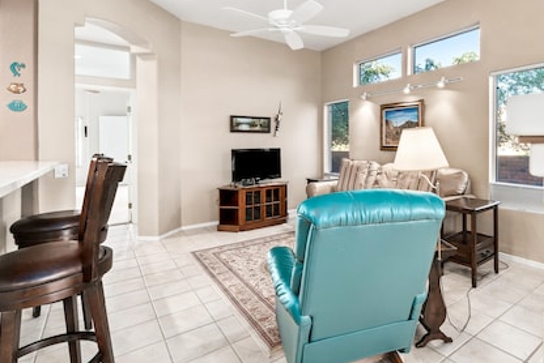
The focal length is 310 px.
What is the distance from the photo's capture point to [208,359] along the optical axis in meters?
2.16

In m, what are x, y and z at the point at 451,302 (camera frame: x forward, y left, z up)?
(2.51, -1.53, -1.01)

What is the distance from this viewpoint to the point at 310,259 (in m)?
1.32

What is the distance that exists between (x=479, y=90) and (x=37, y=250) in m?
4.11

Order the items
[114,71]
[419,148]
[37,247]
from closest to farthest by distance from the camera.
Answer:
[37,247], [419,148], [114,71]

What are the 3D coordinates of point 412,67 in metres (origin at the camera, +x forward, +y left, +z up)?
(4.14, -2.11, 1.71)

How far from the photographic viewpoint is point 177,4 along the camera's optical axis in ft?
13.8

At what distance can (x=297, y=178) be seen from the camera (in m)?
6.00

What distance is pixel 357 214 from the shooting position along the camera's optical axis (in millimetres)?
1249

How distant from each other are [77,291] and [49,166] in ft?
3.76

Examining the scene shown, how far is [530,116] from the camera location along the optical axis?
1.26 metres

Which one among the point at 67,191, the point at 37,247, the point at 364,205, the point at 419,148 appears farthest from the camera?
the point at 67,191

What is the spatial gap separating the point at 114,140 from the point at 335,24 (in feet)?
23.0

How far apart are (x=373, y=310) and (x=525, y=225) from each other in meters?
2.65

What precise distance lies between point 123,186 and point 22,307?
24.7ft

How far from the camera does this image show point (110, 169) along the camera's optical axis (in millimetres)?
1556

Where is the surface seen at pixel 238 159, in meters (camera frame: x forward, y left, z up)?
(5.14, 0.47, 0.38)

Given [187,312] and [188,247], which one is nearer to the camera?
[187,312]

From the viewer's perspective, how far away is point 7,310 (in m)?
1.44

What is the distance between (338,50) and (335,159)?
2139 mm

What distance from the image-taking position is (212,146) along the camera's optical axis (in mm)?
5224

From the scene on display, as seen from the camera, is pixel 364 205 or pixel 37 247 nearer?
pixel 364 205
